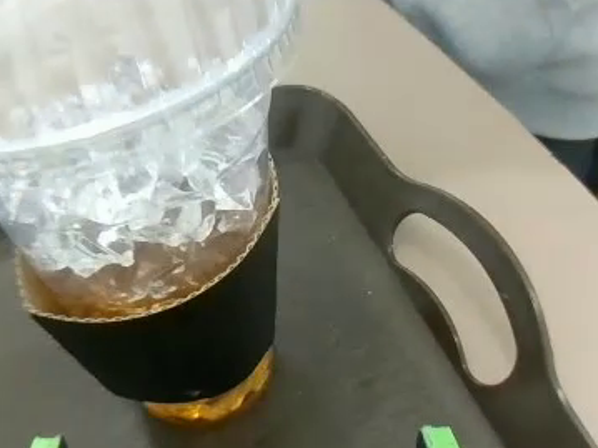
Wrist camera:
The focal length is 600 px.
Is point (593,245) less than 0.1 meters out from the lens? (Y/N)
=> N.
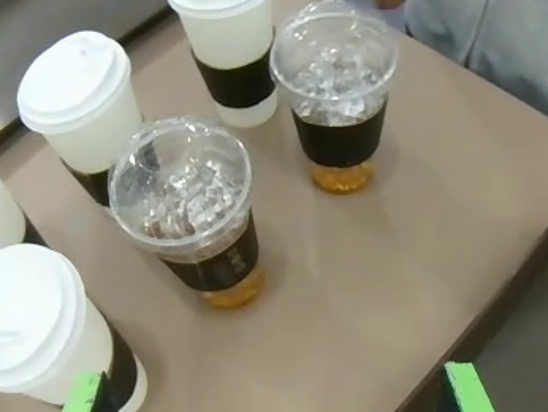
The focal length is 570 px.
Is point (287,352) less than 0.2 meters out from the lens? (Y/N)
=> N.
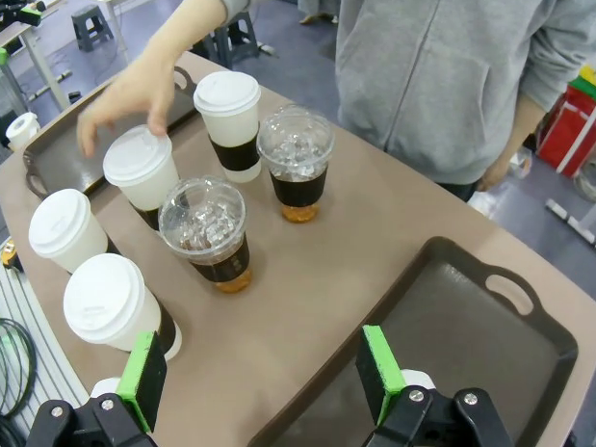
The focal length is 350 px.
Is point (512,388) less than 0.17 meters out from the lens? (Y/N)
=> N.
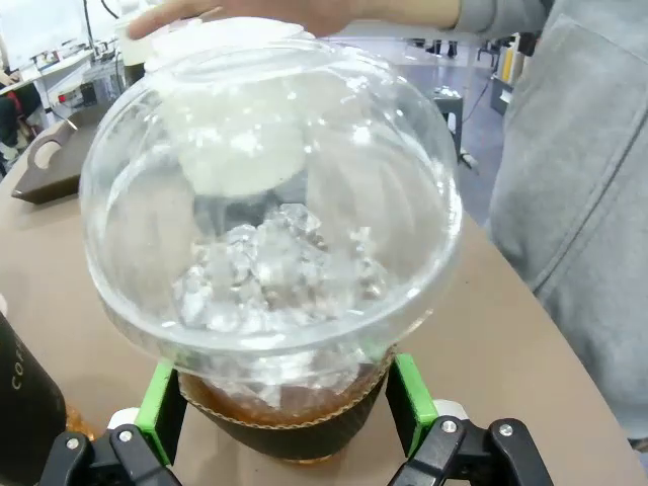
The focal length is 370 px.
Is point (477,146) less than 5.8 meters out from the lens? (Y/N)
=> Y.
